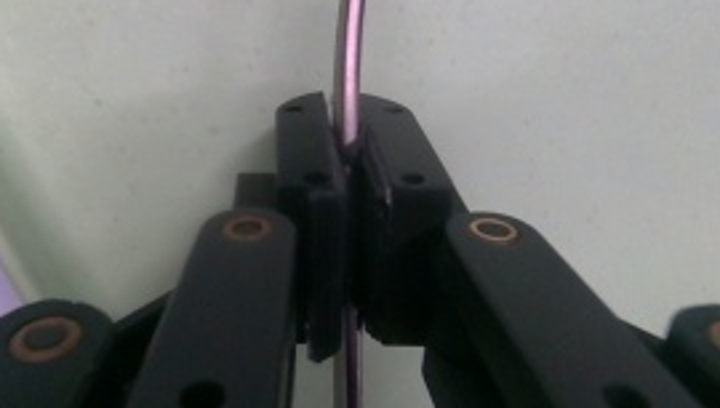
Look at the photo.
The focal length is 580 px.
Tell me the depth offset from the utensil located at (348, 28) to the spot at (417, 38). Use inches. Tell me briefly.
Looks like 0.8 in.
Tell me the depth offset from the spot at (390, 270) to the spot at (625, 273). Use inches. Tell me briefly.
Looks like 1.9 in.
Tell me the depth offset from the spot at (30, 177) to the spot at (433, 124). Use inches. Tell me briefly.
Looks like 0.9 in.
Tell me the depth offset from the spot at (94, 177) to the tray floor located at (598, 41). Use inches. Tell me briefly.
Looks like 1.1 in.
Depth to the spot at (686, 38), please. Use inches. Tell me briefly.
I'd say 5.1 in.
